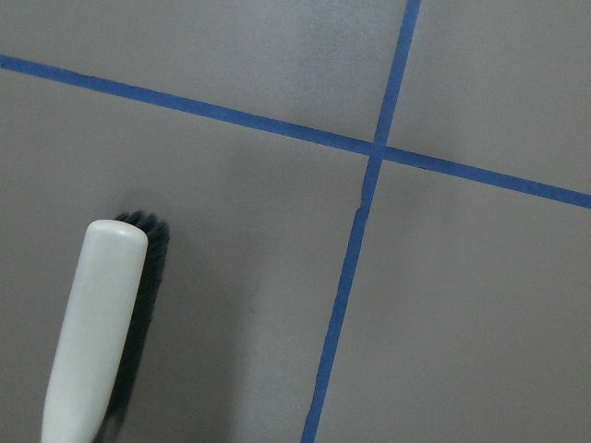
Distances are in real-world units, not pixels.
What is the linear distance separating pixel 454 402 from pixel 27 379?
323mm

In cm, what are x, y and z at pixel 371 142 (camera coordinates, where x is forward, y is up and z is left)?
(31.9, 5.8, -5.6)

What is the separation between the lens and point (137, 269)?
10.82 inches

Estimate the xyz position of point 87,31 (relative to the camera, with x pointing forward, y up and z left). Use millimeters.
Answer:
(317, 141, 156)

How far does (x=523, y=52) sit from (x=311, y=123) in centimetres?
16.7

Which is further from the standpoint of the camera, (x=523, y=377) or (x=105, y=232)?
(x=523, y=377)

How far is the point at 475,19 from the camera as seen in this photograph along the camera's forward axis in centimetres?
31.8

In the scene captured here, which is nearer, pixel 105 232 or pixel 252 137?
pixel 105 232

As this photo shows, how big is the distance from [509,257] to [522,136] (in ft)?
0.301

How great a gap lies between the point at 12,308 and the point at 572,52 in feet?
1.517

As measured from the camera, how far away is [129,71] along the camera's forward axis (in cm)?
31.8

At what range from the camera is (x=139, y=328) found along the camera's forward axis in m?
0.320

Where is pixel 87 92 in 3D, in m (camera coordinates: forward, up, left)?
(0.318, 0.095, 0.156)

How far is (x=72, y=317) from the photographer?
0.878 ft

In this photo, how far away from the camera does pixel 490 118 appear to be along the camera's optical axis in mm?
319

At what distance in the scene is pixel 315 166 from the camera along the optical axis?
31.9cm

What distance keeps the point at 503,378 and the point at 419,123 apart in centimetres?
20.3

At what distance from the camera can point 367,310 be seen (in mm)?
321

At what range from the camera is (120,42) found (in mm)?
318

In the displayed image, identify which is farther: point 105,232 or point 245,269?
point 245,269

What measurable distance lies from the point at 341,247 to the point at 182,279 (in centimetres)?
12.1
